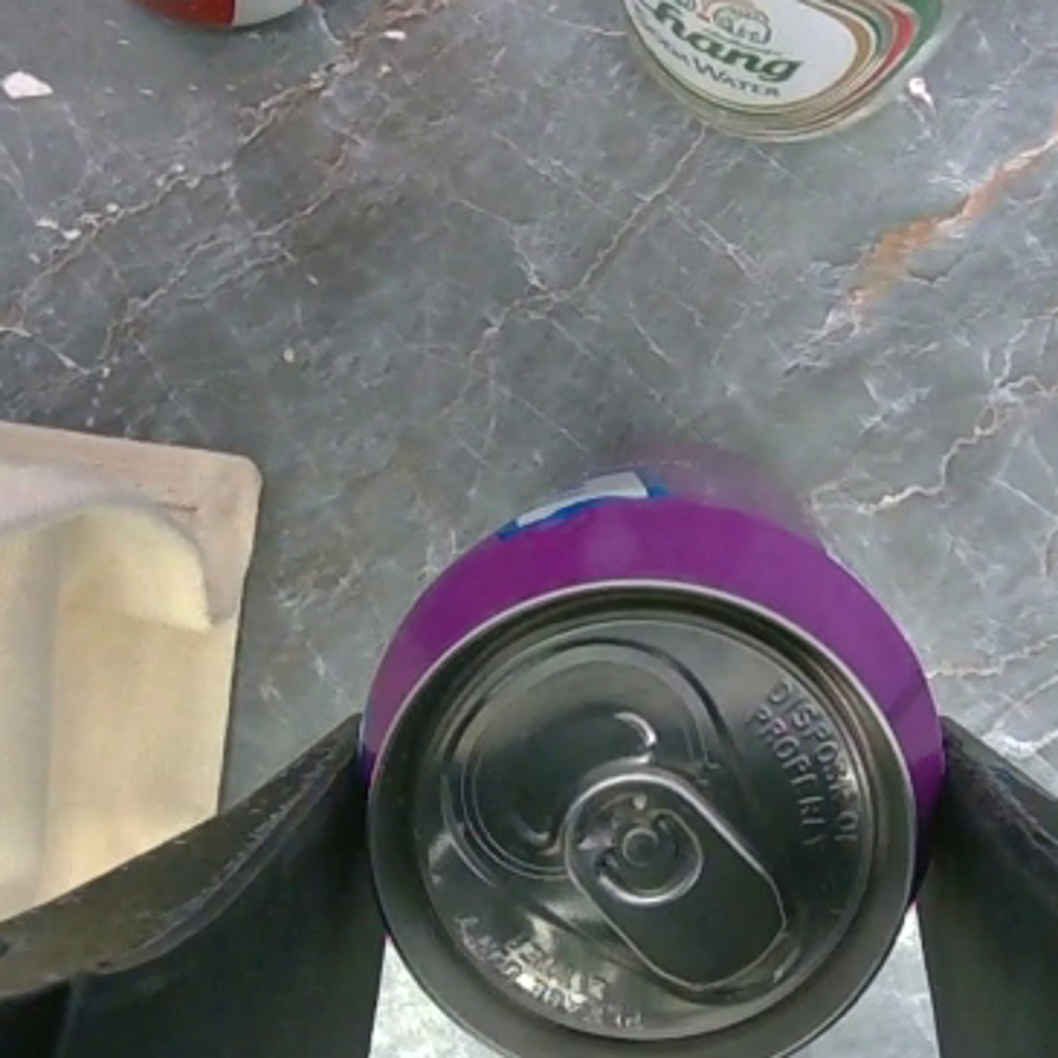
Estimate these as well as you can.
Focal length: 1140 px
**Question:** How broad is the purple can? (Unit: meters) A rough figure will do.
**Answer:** 0.06

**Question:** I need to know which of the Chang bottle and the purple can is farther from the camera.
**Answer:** Chang bottle

